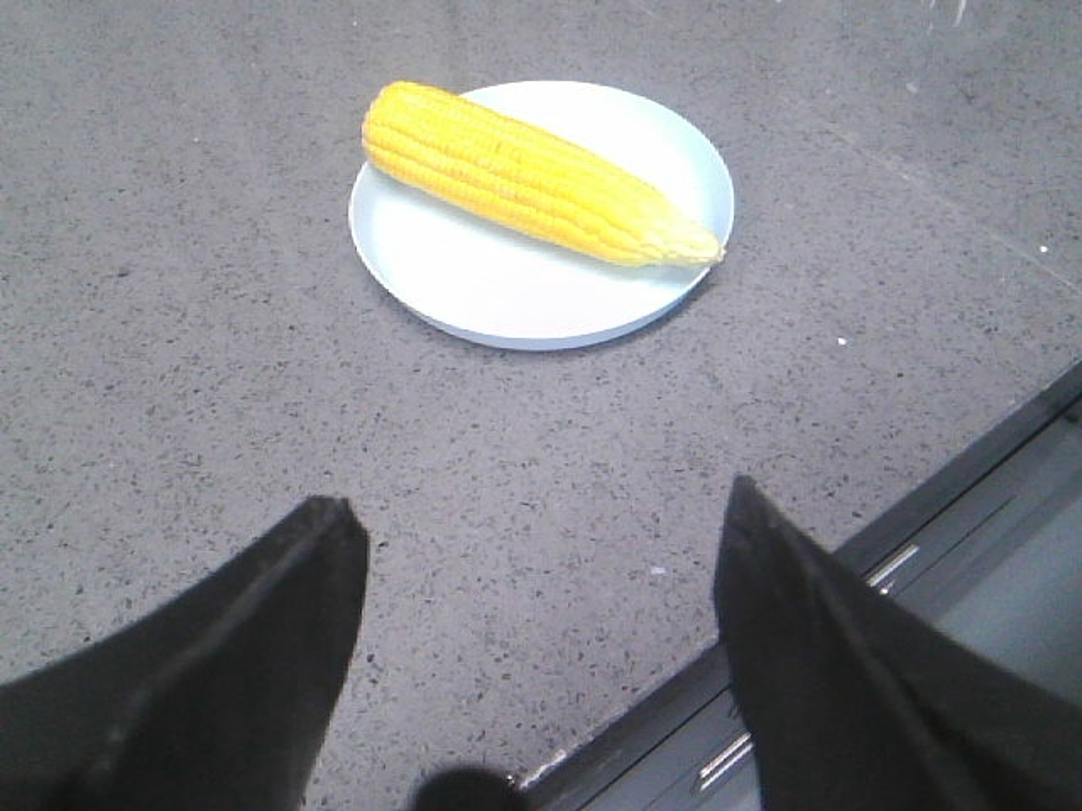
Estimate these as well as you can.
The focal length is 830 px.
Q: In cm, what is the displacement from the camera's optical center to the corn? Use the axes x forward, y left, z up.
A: (37.1, 2.5, 9.3)
